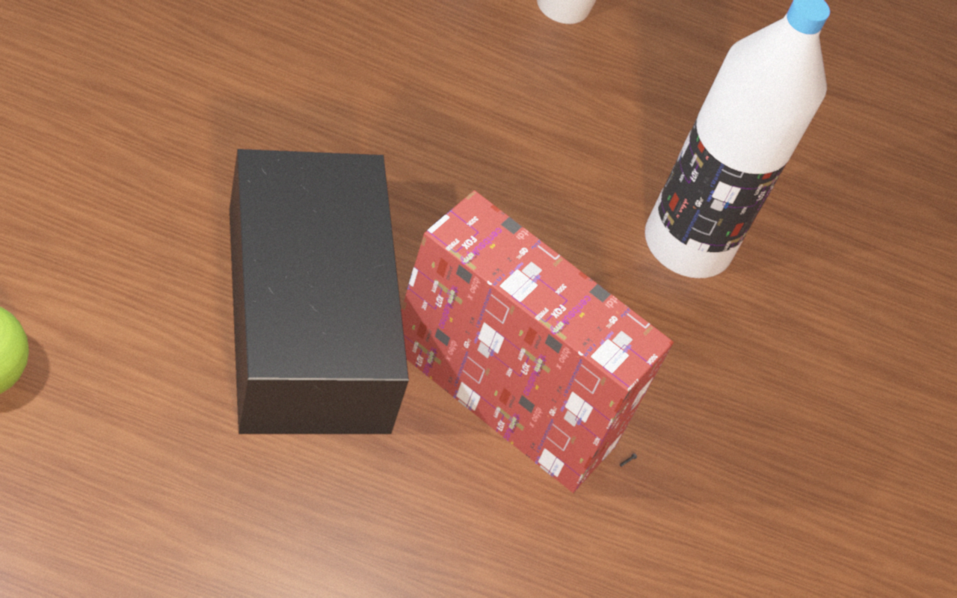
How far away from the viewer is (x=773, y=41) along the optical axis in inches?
50.90

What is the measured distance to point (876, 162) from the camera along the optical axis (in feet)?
5.358

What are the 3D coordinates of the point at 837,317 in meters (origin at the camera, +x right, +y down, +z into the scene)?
(0.337, 0.017, 1.504)

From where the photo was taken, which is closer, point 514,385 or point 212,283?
point 514,385

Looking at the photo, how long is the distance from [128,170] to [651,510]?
21.67 inches

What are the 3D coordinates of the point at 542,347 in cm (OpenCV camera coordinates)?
(5.0, 3.7, 123.8)

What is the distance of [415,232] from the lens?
1.457 meters

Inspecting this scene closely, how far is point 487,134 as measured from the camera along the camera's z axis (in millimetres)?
1544

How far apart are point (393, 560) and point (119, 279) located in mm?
341

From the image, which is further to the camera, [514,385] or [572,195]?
[572,195]

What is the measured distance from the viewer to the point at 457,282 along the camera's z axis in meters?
1.259

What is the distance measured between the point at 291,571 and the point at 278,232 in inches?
10.92

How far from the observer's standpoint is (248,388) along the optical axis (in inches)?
48.89

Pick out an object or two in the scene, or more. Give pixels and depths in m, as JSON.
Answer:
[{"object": "box", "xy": [315, 294], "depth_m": 1.288}]

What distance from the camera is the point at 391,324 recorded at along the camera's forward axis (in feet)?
4.222

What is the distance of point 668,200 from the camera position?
1455mm

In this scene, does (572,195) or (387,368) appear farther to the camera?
(572,195)

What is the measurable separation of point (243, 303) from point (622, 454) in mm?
348
